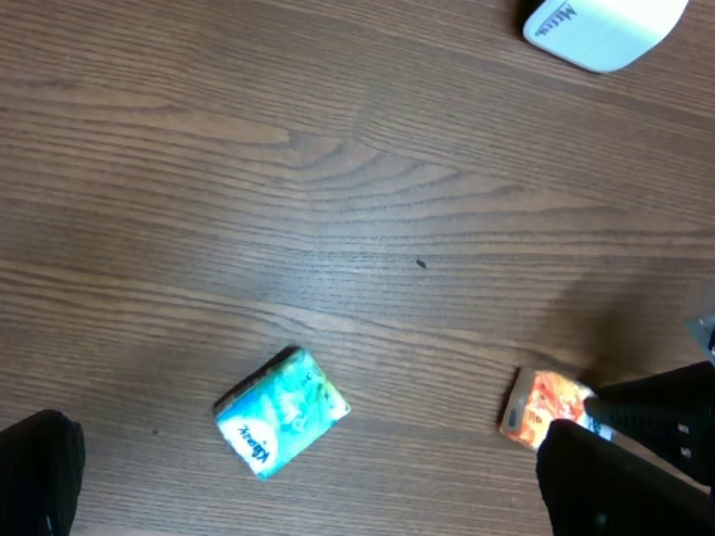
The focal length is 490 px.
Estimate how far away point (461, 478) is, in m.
0.36
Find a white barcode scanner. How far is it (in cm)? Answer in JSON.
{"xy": [596, 32], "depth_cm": 34.3}
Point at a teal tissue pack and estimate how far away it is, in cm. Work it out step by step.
Position in the image: (285, 408)
Endpoints: (234, 447), (326, 376)
Span in the image = √((326 − 234)² + (447 − 376)²) = 116 px
Actual span ≈ 7.4 cm
Depth = focal length × actual span / span in the image = 490 × 7.4 / 116 = 31.3 cm
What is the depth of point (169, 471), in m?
0.32
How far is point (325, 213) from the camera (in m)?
0.35
